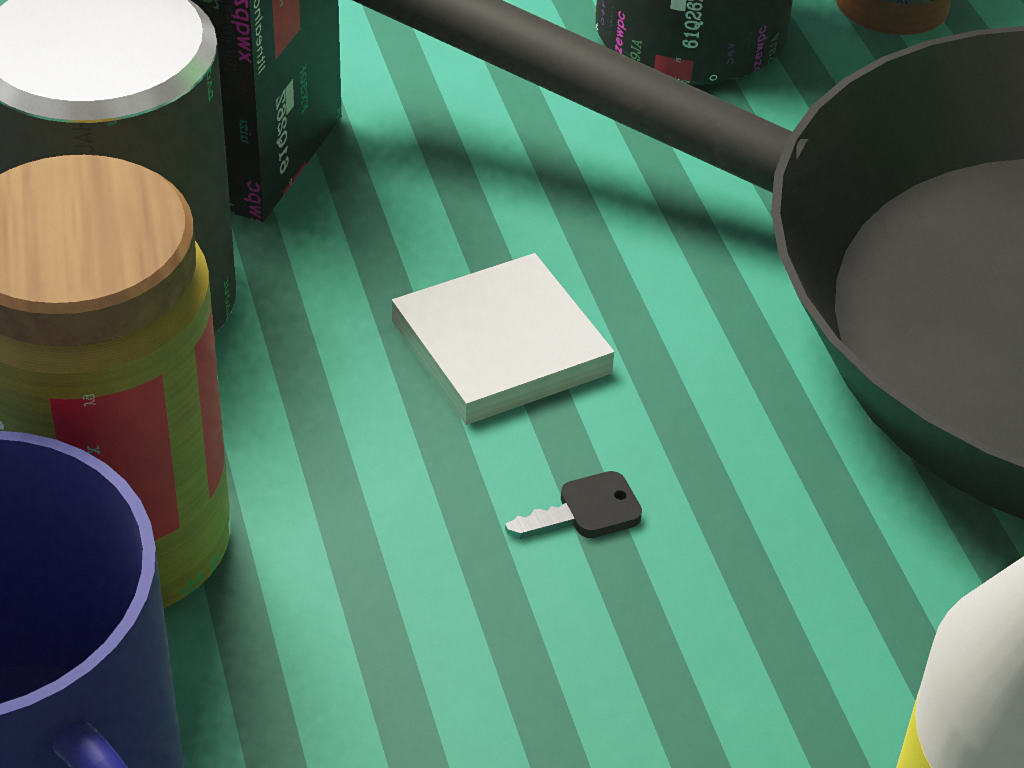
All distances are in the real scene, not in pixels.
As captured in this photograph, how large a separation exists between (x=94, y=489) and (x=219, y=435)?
7.1cm

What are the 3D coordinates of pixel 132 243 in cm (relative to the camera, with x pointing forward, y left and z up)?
(53.0, 9.8, 3.6)

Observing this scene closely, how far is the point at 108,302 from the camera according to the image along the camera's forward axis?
51.5 cm

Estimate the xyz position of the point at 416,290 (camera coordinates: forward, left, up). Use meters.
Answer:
(0.708, 0.033, 0.032)

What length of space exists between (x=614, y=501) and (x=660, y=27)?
0.22 metres

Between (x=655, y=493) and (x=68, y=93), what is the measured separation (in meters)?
0.22

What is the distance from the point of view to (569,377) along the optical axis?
67.3 cm

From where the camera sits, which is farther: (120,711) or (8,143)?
(8,143)

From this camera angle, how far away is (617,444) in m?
0.66

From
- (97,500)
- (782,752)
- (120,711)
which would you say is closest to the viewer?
(120,711)

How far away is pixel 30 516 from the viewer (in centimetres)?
53.8

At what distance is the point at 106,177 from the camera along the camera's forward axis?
0.55m

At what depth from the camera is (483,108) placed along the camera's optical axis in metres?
0.78

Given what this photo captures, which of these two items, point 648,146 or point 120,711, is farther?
point 648,146

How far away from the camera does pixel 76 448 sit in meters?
0.52

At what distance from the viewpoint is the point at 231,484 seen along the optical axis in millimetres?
641

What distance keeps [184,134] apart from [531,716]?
20.2 cm

